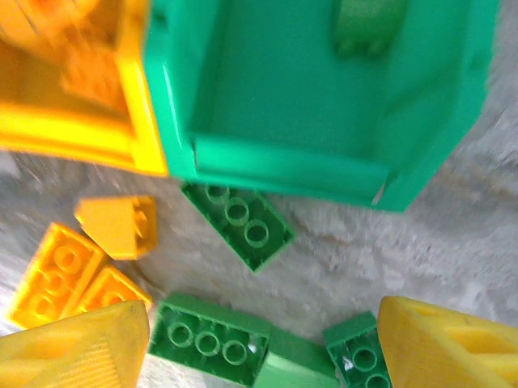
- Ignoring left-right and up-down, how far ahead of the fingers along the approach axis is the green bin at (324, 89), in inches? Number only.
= 4.9
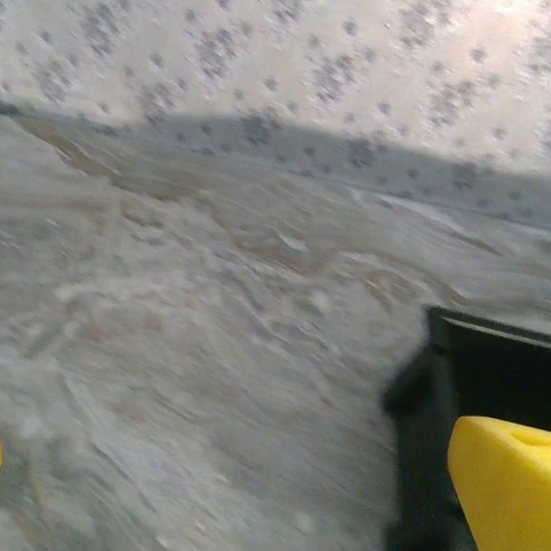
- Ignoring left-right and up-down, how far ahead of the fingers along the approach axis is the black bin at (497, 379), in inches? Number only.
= 6.7
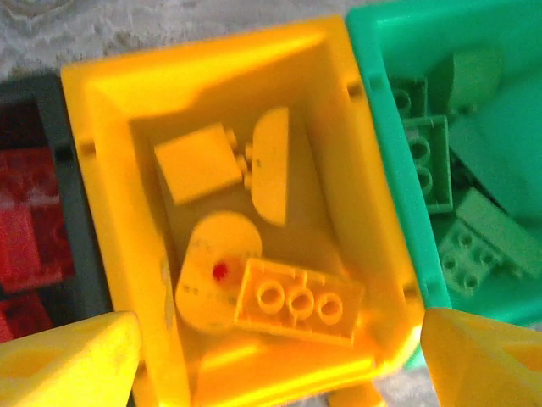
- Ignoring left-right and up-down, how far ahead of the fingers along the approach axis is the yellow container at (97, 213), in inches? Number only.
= 1.8
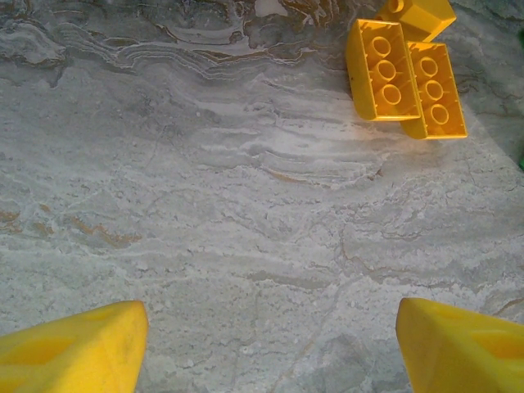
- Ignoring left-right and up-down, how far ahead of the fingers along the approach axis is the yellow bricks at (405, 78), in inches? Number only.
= 5.5
